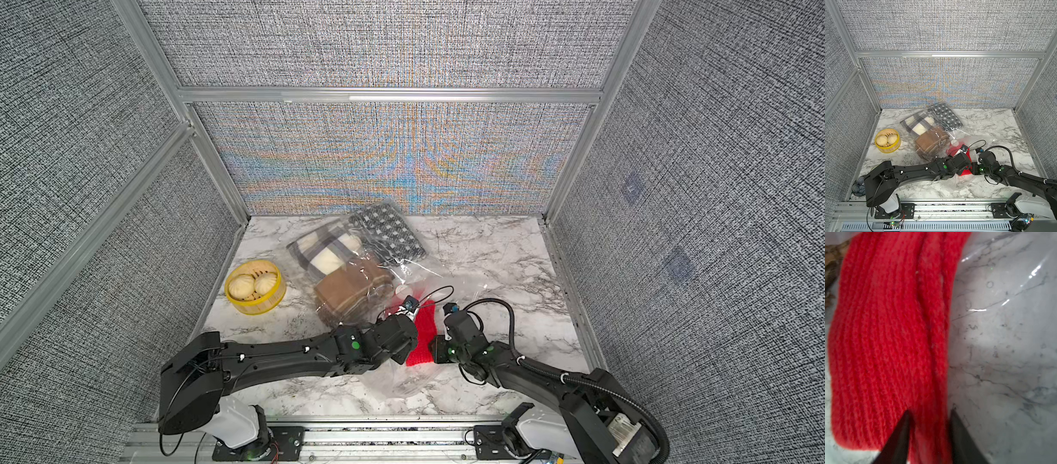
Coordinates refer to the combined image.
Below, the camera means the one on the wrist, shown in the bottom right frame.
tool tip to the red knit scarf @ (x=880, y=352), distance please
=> 6.6 cm
